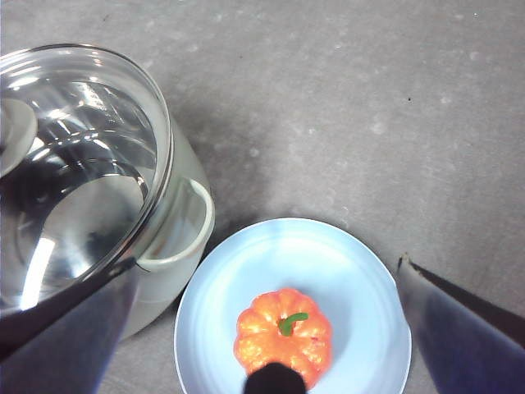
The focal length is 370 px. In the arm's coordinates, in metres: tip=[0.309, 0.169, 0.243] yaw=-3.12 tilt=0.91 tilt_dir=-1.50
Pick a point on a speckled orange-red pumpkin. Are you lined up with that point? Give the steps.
Speckled orange-red pumpkin: pixel (283, 328)
Spot straight below the gripper: (280, 345)
Error right in the image ~ 0.002 m
Error up in the image ~ 0.011 m
Image right, in the arm's axes = (cos(yaw), sin(yaw)) = (cos(-3.12), sin(-3.12)) = (-1.000, -0.022)
Image up, in the arm's axes = (-sin(yaw), cos(yaw)) = (0.022, -1.000)
Move = error right * image right + error up * image up = 0.002 * (-1.000, -0.022) + 0.011 * (0.022, -1.000) = (-0.002, -0.011) m
Target = tip + move = (0.309, 0.169) + (-0.002, -0.011) = (0.307, 0.158) m
Distance to move = sqrt((-0.002)**2 + (-0.011)**2) = 0.011 m
Lined up (within 0.02 m)? 0.011 < 0.02, so yes
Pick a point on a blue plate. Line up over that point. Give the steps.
Blue plate: pixel (310, 256)
Spot straight below the gripper: (280, 345)
Error right in the image ~ 0.029 m
Error up in the image ~ 0.088 m
Image right, in the arm's axes = (cos(yaw), sin(yaw)) = (cos(-3.12), sin(-3.12)) = (-1.000, -0.022)
Image up, in the arm's axes = (-sin(yaw), cos(yaw)) = (0.022, -1.000)
Move = error right * image right + error up * image up = 0.029 * (-1.000, -0.022) + 0.088 * (0.022, -1.000) = (-0.027, -0.089) m
Target = tip + move = (0.309, 0.169) + (-0.027, -0.089) = (0.282, 0.080) m
Distance to move = sqrt((-0.027)**2 + (-0.089)**2) = 0.093 m
Lined up to begin with (within 0.02 m)? 0.093 >= 0.02, so no
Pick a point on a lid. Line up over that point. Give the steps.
Lid: pixel (86, 143)
Spot straight below the gripper: (280, 345)
Error right in the image ~ -0.199 m
Error up in the image ~ 0.195 m
Image right, in the arm's axes = (cos(yaw), sin(yaw)) = (cos(-3.12), sin(-3.12)) = (-1.000, -0.022)
Image up, in the arm's axes = (-sin(yaw), cos(yaw)) = (0.022, -1.000)
Move = error right * image right + error up * image up = -0.199 * (-1.000, -0.022) + 0.195 * (0.022, -1.000) = (0.203, -0.191) m
Target = tip + move = (0.309, 0.169) + (0.203, -0.191) = (0.512, -0.022) m
Distance to move = sqrt(0.203**2 + (-0.191)**2) = 0.279 m
Lined up to begin with (within 0.02 m)? 0.279 >= 0.02, so no
